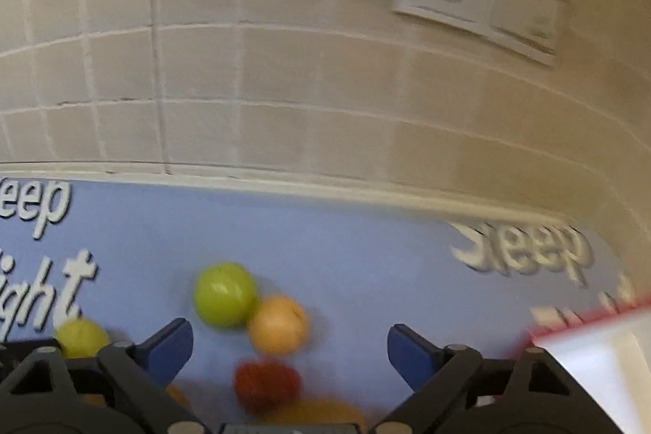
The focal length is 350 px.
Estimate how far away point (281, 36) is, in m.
0.267
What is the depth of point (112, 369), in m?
0.072
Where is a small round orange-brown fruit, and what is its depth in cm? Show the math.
Location: (278, 326)
Edge pixels: (250, 339), (304, 312)
Size in the image = √((304 − 250)² + (339 − 312)²) = 60 px
Actual size ≈ 4.3 cm
Distance from the camera = focal length × actual size / size in the image = 350 × 4.3 / 60 = 25.1 cm
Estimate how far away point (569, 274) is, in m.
0.300
